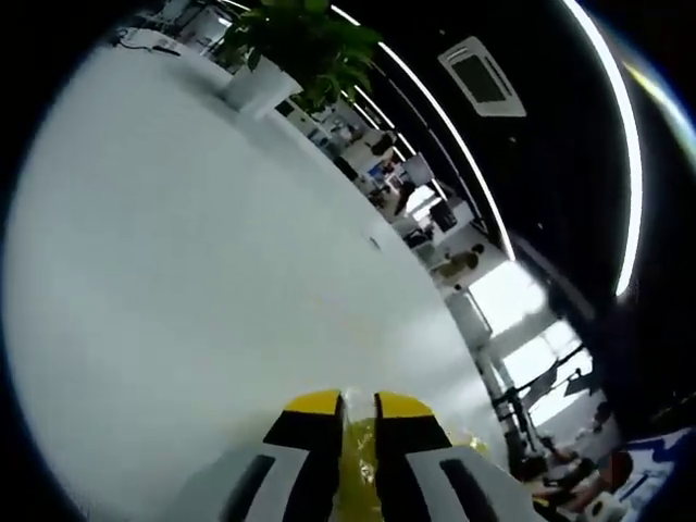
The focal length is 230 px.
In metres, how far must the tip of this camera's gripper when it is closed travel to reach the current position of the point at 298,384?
0.038

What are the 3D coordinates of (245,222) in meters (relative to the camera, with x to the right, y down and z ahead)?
(-0.101, -0.054, 0.179)

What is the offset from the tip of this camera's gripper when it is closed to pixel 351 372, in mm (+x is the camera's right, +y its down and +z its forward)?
(-4, 23, 58)

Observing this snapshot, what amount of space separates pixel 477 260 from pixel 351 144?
252.7cm

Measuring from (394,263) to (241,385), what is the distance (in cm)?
53.7

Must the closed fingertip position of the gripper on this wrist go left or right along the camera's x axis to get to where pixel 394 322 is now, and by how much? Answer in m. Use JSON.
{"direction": "right", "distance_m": 0.053}

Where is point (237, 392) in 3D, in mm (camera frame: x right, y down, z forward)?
(-61, 53, 94)

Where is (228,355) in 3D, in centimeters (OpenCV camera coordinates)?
(-6.9, 3.7, 10.3)

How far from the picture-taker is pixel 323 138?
2.624 meters

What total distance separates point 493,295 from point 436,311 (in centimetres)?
518.2

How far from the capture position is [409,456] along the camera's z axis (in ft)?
0.179

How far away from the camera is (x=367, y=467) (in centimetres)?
9.5

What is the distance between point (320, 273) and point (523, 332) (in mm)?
5256

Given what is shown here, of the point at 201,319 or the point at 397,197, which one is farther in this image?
the point at 397,197

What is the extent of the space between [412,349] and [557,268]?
4.629 m

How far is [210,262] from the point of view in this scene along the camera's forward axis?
12.5 centimetres

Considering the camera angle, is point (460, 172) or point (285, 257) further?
point (460, 172)

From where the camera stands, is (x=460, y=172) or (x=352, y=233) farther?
(x=460, y=172)

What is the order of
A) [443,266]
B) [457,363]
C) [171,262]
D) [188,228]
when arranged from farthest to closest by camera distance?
1. [443,266]
2. [457,363]
3. [188,228]
4. [171,262]

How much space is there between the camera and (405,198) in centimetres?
280.6

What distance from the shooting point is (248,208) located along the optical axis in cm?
19.4

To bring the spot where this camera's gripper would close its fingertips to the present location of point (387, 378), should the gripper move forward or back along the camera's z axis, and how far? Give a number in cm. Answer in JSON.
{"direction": "forward", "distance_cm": 9.8}

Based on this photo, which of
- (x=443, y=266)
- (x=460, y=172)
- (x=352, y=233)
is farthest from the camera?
(x=460, y=172)

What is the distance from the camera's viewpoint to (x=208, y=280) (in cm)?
11.7

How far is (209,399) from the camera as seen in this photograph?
0.258 feet

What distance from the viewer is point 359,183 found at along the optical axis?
2917 millimetres

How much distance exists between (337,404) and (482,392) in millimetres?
778
